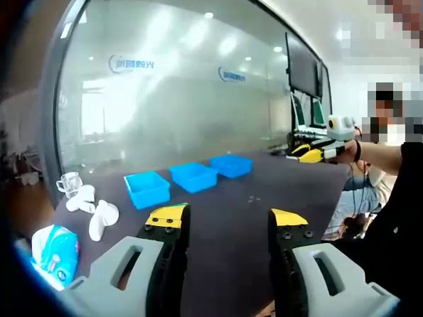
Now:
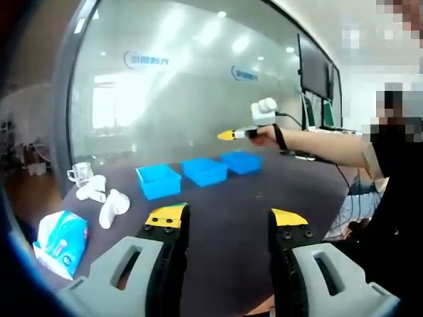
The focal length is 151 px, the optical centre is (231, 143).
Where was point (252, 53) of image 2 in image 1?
[240, 54]
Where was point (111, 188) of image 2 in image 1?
[99, 199]
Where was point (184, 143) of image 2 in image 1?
[173, 148]
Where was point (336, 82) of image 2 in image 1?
[325, 80]
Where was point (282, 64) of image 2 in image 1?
[270, 63]
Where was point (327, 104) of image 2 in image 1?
[316, 102]
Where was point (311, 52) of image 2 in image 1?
[299, 51]
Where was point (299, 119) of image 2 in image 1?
[289, 119]
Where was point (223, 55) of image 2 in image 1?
[210, 57]
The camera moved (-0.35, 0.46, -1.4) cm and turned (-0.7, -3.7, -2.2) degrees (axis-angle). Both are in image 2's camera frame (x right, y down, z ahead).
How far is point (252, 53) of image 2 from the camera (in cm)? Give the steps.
Same point in image 1: (240, 54)
Lens distortion: too large to triangulate
Depth by eye ≈ 96.3 cm
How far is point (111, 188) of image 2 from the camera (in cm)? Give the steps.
Same point in image 1: (99, 199)
Lens distortion: too large to triangulate
Depth by eye ≈ 37.1 cm
